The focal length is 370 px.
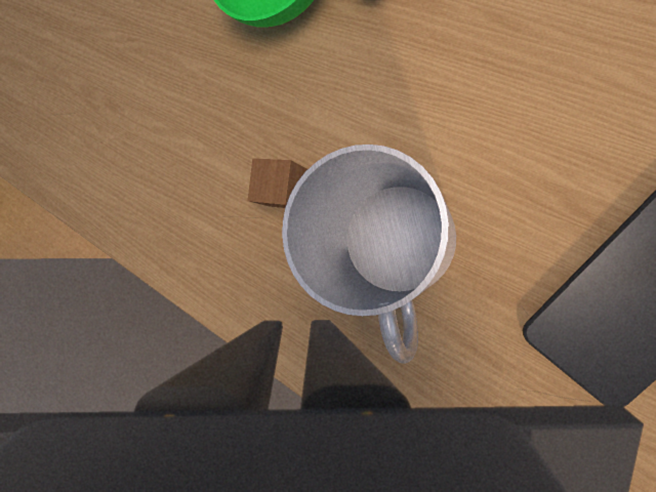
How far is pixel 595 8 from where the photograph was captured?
258mm

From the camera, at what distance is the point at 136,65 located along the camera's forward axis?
0.410 metres

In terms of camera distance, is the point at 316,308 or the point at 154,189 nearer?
the point at 316,308

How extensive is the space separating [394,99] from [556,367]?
0.236 m

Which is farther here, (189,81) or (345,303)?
(189,81)

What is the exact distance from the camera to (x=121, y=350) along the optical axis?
2.789 ft

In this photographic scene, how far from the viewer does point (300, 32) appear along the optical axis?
339 millimetres

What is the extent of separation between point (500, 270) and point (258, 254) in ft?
0.677

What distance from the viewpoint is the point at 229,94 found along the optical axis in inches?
14.39

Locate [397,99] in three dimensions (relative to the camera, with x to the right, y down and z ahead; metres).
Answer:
(0.057, -0.120, 0.306)

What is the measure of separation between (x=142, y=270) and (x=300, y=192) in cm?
26.8

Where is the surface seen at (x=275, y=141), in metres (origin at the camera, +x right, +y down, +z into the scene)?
(-0.049, -0.097, 0.346)

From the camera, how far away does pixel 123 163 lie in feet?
1.357

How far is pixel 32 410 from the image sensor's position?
2.001 ft

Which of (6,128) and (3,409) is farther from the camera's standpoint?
(3,409)

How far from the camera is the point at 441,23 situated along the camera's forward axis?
0.967 feet

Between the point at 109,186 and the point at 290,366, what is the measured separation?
0.953 feet
